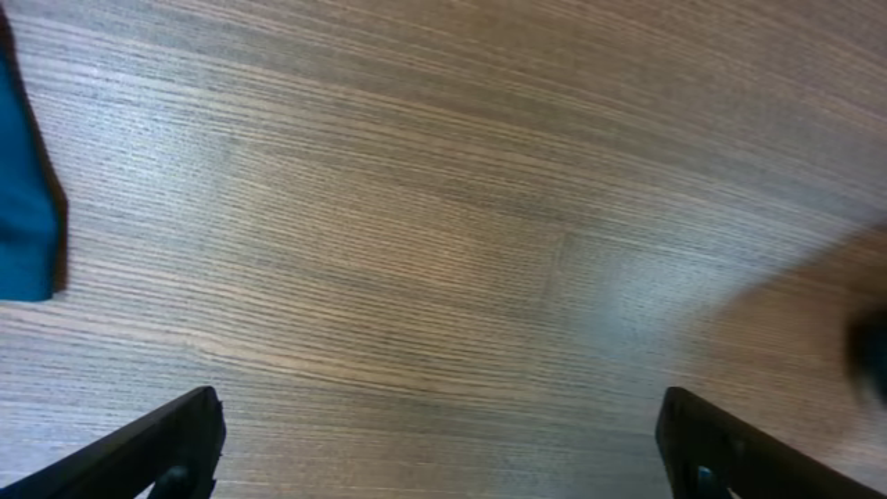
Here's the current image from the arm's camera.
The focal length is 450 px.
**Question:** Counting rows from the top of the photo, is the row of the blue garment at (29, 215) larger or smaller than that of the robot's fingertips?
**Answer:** smaller

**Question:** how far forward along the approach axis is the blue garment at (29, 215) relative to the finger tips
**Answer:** 9.2 cm

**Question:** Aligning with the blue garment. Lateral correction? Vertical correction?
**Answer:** left: 16.2 cm; up: 0.8 cm

